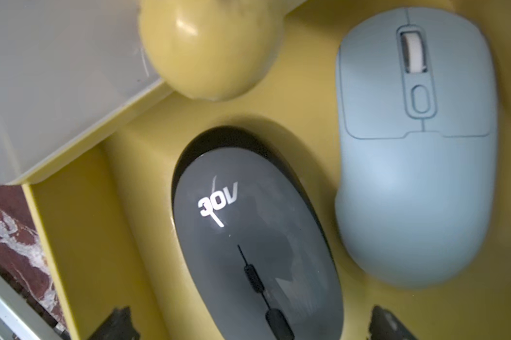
Q1. Toward the yellow knob: must the pale blue oval plastic mouse shift left or right in the frame?
A1. left

Q2. The yellow knob doesn't move, so does the pale blue oval plastic mouse have to travel farther from the camera or closer to the camera to get to it?
A2. closer

